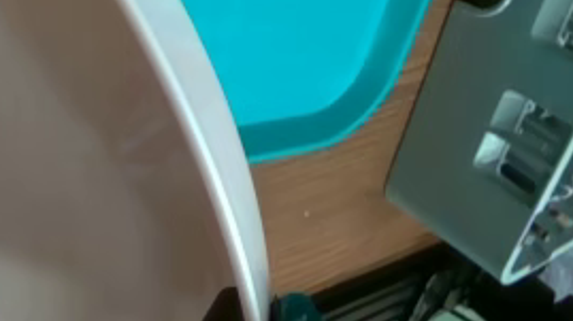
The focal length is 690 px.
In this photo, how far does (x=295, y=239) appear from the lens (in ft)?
1.540

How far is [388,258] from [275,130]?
0.797ft

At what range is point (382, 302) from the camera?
23.14 inches

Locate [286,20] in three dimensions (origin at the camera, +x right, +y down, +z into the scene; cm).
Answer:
(0.0, -7.0, 33.6)

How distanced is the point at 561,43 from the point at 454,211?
13.5cm

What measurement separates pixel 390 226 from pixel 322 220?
0.303 ft

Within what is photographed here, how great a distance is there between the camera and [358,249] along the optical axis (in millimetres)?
539

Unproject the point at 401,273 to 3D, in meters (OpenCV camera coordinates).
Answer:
(0.094, 0.091, 0.589)

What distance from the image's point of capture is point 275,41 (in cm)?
34.1

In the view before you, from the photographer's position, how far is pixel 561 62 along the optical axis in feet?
1.280

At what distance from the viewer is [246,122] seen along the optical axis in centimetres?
36.2

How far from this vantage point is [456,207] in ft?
1.543

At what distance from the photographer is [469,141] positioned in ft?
1.472

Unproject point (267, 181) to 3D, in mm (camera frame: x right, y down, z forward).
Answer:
(-12, 12, 411)

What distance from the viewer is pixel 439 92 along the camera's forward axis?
0.454m
